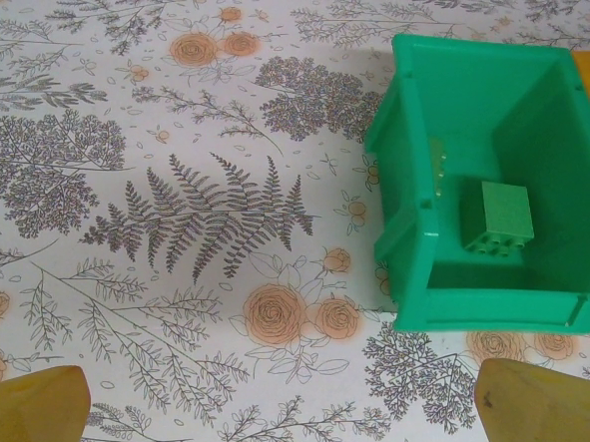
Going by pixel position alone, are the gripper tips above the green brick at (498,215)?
No

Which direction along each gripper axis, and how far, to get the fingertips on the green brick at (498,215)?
14.5 centimeters right, then 2.4 centimeters down, then 16.7 centimeters forward

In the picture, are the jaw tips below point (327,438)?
No

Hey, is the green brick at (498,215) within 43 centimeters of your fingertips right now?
Yes

